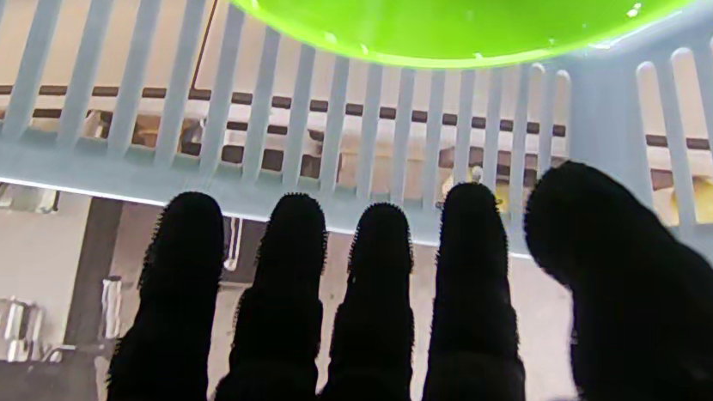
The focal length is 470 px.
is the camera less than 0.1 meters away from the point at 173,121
Nope.
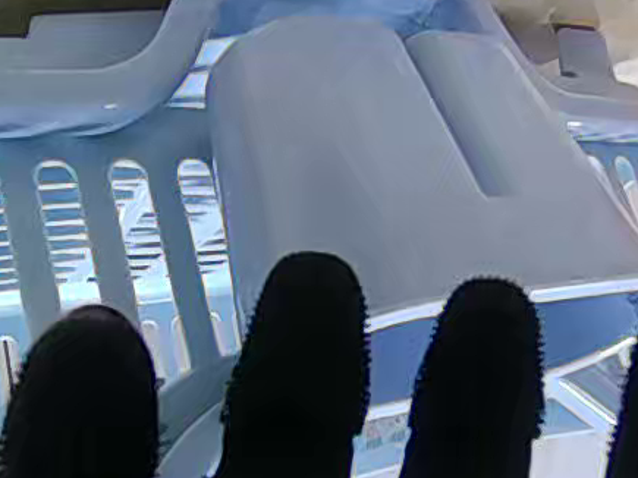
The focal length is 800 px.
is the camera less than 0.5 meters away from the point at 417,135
Yep.
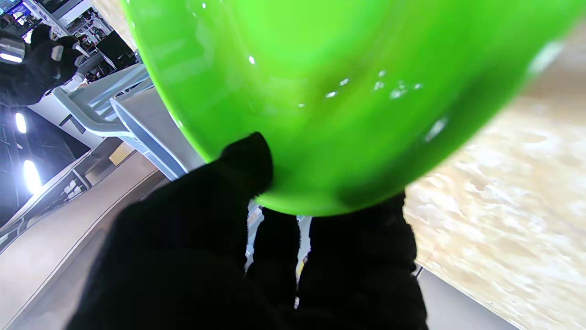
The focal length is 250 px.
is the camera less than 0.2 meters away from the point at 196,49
Yep.
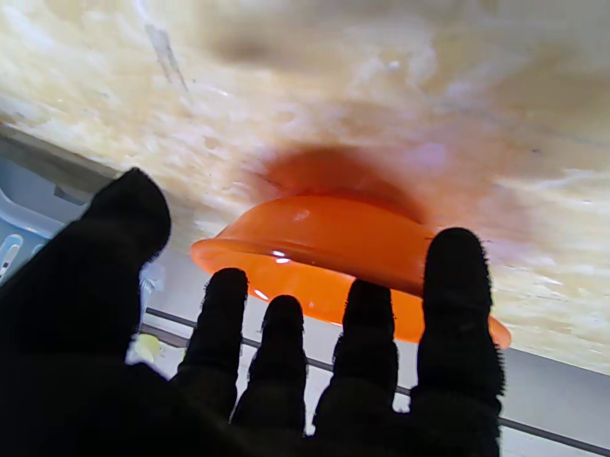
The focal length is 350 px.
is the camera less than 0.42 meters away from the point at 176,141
Yep.
